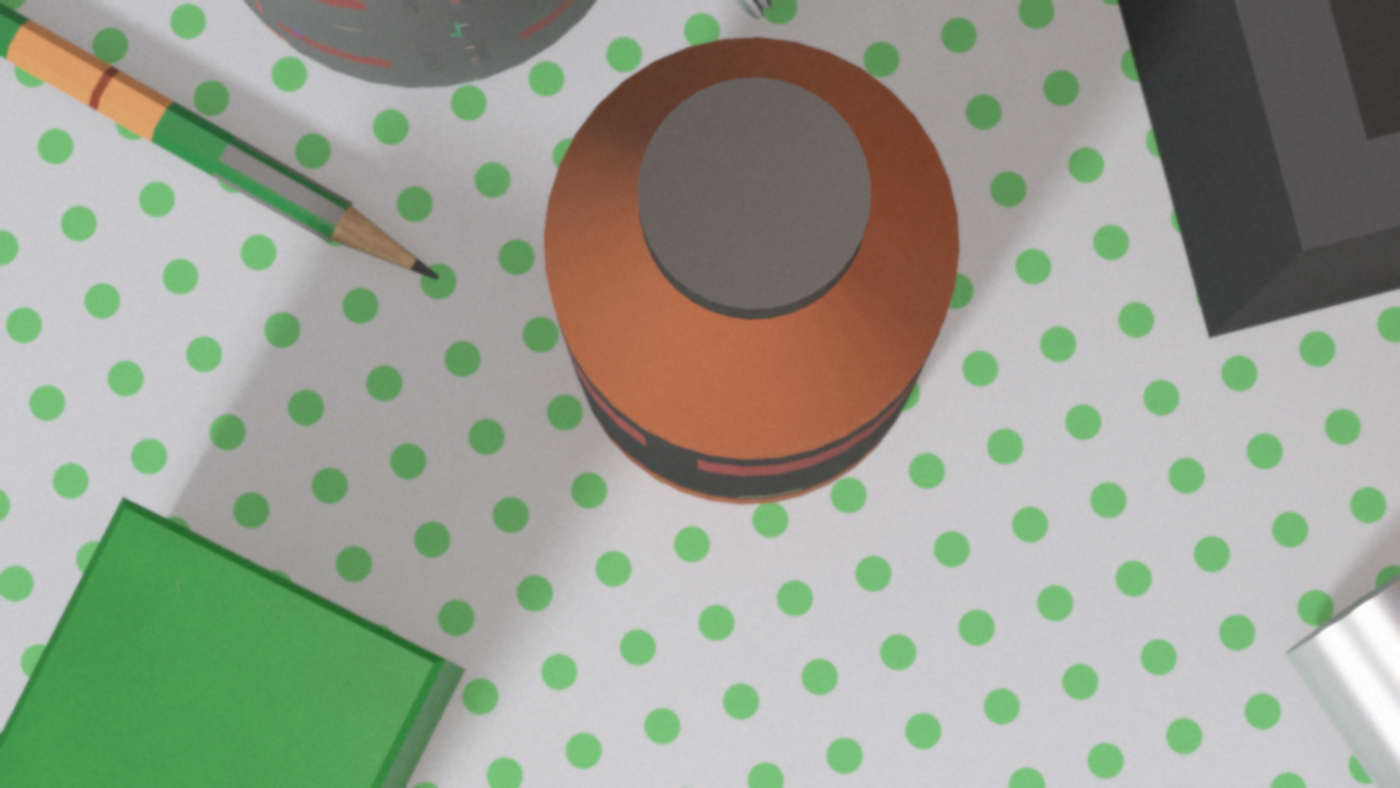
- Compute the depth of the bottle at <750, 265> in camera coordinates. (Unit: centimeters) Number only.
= 56.7
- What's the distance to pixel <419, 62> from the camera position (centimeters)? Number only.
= 71.1
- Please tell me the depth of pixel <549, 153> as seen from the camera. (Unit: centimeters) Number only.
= 74.0
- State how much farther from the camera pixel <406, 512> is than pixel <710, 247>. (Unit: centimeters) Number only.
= 16.7
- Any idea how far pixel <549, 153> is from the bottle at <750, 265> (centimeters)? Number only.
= 17.7
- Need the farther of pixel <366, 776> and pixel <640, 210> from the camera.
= pixel <366, 776>
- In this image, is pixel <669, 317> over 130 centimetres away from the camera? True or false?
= false
